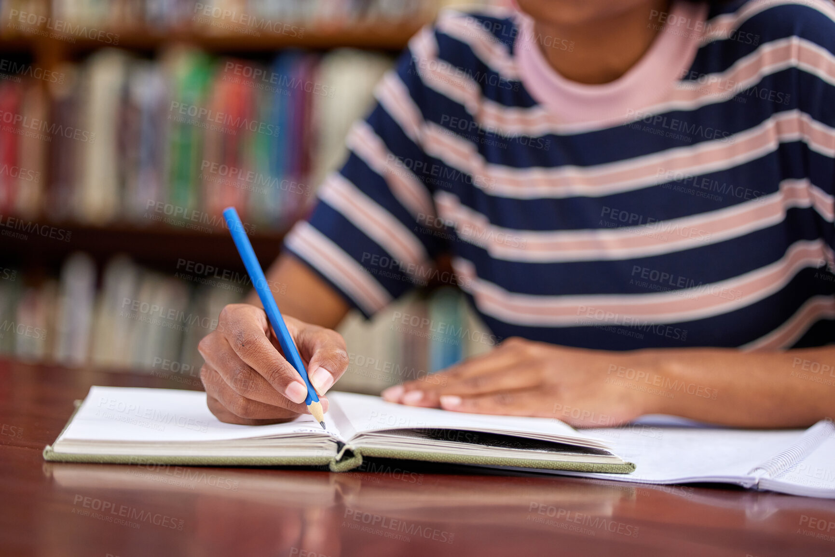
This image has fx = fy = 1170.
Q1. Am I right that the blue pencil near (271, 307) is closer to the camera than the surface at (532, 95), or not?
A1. yes

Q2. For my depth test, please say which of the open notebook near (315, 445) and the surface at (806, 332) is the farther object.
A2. the surface at (806, 332)

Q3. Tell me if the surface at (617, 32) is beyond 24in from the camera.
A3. yes

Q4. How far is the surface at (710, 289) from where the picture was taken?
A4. 94.8cm

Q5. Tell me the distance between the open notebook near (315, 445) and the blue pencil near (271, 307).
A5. 10.1cm

